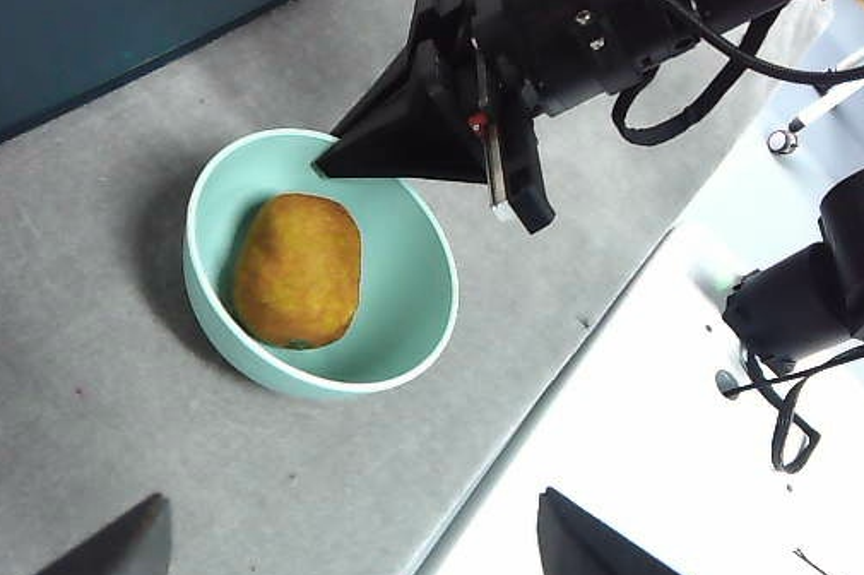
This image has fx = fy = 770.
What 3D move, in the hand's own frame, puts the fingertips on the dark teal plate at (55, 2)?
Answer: Left by 5.6 in, up by 3.3 in, forward by 11.4 in
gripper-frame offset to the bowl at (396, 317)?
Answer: Right by 0.6 in, down by 1.9 in, forward by 8.8 in
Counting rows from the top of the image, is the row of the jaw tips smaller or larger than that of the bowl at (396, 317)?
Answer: Larger
